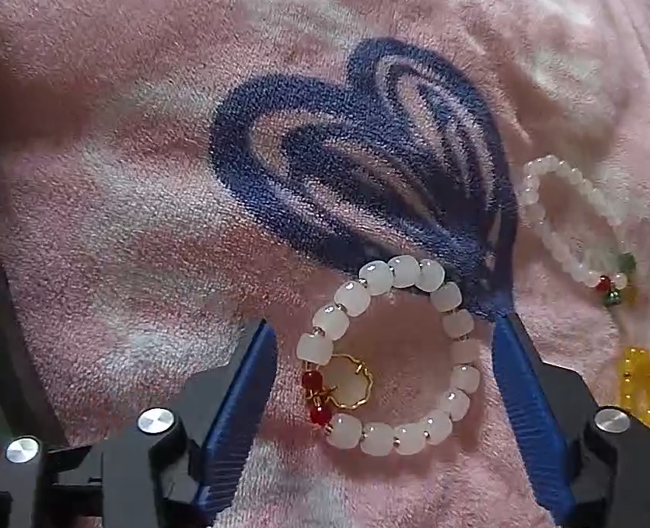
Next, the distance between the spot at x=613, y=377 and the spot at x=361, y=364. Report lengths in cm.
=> Roughly 12.0 centimetres.
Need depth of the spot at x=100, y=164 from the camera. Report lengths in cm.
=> About 13.2 centimetres.
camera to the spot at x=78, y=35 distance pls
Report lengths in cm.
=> The spot at x=78, y=35 sits about 13.7 centimetres away.
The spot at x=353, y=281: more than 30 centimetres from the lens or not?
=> no
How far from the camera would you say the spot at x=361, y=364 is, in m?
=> It's about 0.141 metres away.
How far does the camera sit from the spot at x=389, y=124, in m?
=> I'd estimate 0.168 metres.
